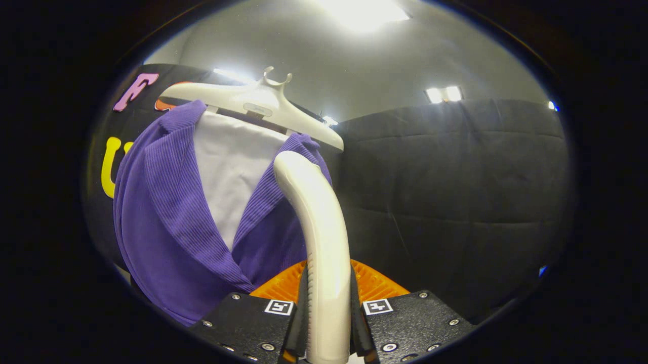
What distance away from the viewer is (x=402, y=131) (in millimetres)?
676

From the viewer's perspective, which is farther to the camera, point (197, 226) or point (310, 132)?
point (310, 132)

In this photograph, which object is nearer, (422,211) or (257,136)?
(257,136)

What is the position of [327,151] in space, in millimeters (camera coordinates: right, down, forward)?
(-2, -87, 329)

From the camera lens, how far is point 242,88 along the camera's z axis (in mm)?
200

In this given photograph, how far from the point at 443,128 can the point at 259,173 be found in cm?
69.1

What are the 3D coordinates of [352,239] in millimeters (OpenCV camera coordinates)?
(107, 264, 715)

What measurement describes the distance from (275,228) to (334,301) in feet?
0.443

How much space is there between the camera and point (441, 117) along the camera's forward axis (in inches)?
20.77

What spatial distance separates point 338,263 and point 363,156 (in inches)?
30.59

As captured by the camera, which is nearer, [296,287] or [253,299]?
[253,299]

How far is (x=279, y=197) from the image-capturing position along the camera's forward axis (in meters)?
0.191

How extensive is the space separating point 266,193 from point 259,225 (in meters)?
0.045

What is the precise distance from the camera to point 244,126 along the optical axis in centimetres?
19.3

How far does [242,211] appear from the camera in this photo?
18.4cm

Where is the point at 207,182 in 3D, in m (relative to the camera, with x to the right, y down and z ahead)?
(-0.146, -0.009, 0.162)

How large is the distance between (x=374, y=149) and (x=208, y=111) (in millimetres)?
737

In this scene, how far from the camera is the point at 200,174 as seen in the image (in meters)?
0.156

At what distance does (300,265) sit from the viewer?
0.382 feet

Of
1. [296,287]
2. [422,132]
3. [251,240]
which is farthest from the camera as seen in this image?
[422,132]

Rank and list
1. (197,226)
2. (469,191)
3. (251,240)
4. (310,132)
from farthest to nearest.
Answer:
(469,191)
(310,132)
(251,240)
(197,226)

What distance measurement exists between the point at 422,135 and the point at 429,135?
32 millimetres

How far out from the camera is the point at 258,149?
0.209 metres
